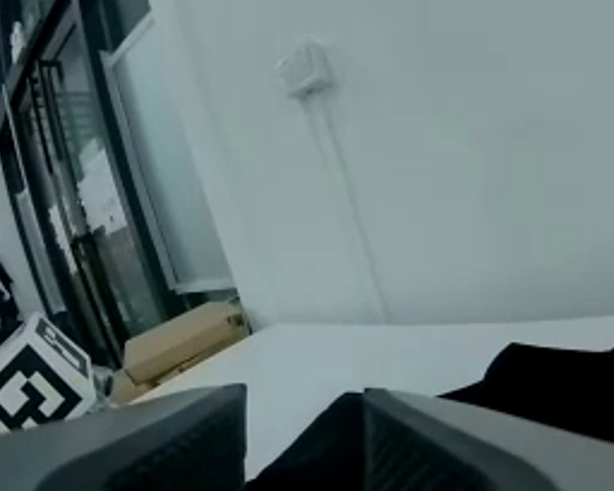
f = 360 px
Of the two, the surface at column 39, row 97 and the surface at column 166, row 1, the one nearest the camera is the surface at column 166, row 1.
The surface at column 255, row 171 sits 79.6 centimetres from the camera.
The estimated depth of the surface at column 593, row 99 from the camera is 39.9 centimetres.
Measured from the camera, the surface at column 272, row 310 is 87.1 centimetres away.
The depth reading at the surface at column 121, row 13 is 154.9 centimetres.
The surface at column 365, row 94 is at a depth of 59.8 centimetres.
